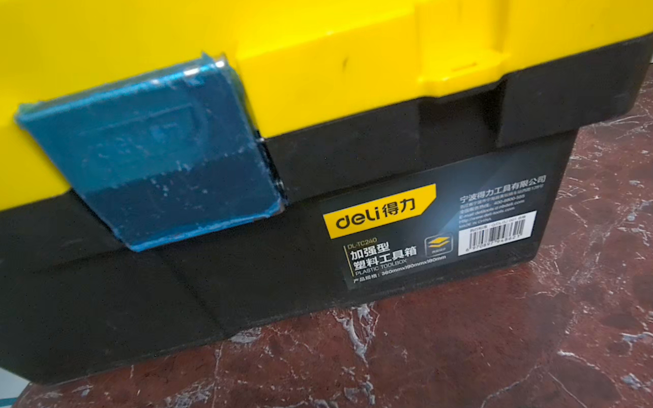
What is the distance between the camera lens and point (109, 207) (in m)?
0.127

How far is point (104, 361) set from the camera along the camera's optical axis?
8.37 inches

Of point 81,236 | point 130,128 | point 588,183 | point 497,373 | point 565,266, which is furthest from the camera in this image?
point 588,183

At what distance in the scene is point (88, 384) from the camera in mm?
223

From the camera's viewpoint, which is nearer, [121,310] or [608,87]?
[608,87]

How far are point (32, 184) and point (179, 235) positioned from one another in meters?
0.046

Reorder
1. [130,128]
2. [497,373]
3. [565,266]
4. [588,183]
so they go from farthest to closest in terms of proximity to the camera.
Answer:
[588,183] → [565,266] → [497,373] → [130,128]

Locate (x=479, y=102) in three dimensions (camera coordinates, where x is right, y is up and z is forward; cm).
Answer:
(5.6, 3.4, 12.3)

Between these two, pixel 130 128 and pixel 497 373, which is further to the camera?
pixel 497 373

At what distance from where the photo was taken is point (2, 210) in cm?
12.4

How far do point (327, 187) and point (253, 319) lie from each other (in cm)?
11.2

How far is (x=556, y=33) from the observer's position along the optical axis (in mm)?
107

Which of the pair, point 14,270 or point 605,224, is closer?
point 14,270

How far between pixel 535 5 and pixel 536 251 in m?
0.140

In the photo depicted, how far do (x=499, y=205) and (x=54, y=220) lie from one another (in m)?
0.188

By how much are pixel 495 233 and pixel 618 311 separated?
0.077m

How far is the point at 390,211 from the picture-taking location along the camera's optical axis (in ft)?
0.526

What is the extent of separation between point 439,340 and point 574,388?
66mm

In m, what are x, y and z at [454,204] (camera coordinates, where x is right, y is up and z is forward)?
(0.063, -0.001, 0.162)

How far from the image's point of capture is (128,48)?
110mm

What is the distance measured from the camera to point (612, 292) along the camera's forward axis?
0.588 feet

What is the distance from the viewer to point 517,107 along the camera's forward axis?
122 mm

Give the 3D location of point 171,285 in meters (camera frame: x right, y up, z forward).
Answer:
(-0.076, -0.039, 0.172)
